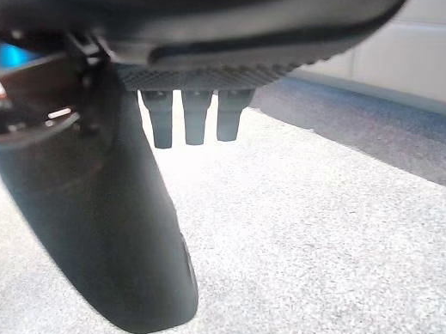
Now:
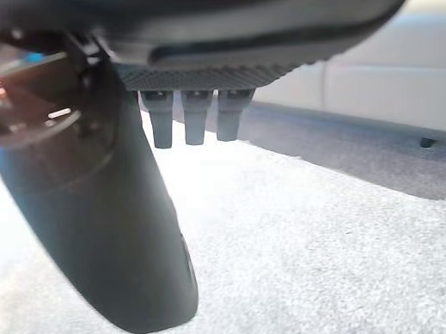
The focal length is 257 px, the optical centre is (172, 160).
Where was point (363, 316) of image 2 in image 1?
[353, 300]
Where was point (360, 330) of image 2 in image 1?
[347, 315]
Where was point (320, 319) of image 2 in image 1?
[303, 297]
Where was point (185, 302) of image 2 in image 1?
on the gripper
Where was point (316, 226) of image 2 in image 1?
[317, 201]
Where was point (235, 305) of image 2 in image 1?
[211, 269]
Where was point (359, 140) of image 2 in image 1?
[381, 120]
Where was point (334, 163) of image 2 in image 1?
[349, 140]
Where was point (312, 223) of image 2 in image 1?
[312, 198]
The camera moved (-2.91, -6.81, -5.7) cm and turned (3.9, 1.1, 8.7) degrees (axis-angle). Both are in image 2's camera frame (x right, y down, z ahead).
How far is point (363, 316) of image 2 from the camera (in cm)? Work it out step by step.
Match in image 1: (353, 300)
Lens distortion: small
Without the rotation = (353, 300) rotated by (-3.9, -1.1, -8.7) degrees = (373, 291)
Shift in y = 291 - 316 = -25 px
Pixels from centre = 291 - 160 = 131 px
Depth = (focal length * move down - pixels from centre * move ahead) / shift = (257 * (-6.81) - 131 * (-5.7)) / (-25) = (-1750.17 - (-746.7)) / (-25) = -1003.47 / (-25) = 40.1 cm
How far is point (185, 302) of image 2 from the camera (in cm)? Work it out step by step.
Match in image 1: it moves with the camera, so can't triangulate
Estimated depth ≈ 8.0 cm
